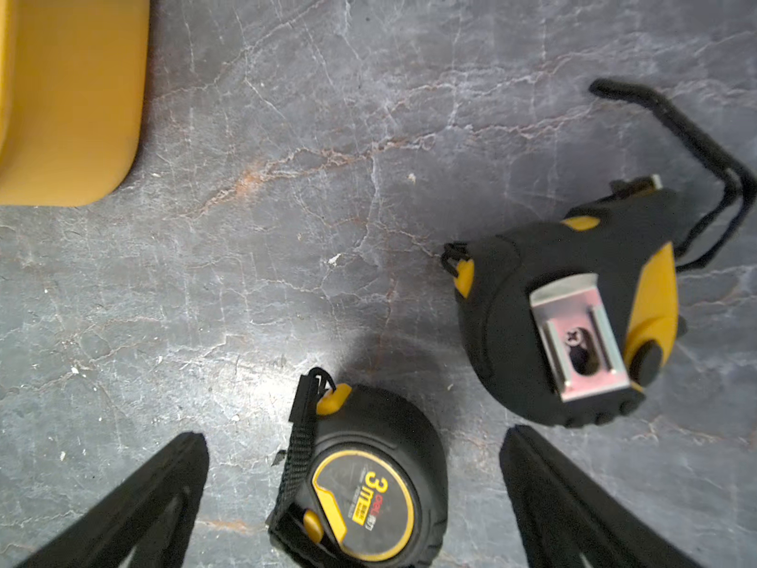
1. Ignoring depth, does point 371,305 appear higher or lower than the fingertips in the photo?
In the photo, point 371,305 appears higher than the fingertips.
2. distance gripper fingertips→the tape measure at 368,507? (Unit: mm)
32 millimeters away.
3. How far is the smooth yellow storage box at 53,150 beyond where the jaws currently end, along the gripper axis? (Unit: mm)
I'd say 71 millimeters.
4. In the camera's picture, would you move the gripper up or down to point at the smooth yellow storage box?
The answer is up.
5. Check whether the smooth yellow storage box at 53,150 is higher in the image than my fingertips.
Yes.
